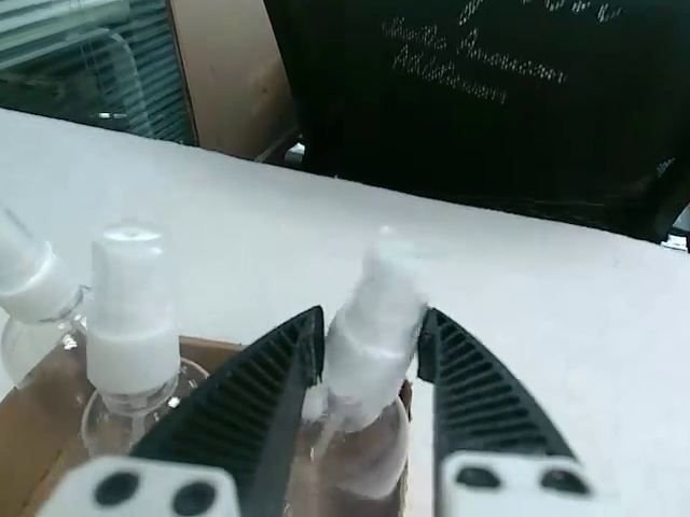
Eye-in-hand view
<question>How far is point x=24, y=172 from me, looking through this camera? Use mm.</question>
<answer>466 mm.</answer>
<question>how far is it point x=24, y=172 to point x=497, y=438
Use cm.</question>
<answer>52.3 cm.</answer>
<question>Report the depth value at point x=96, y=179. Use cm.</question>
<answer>46.4 cm.</answer>
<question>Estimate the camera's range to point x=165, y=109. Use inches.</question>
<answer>46.4 in.</answer>
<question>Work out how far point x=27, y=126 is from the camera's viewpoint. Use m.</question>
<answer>0.541 m.</answer>
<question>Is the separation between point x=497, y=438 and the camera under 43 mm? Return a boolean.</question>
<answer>False</answer>
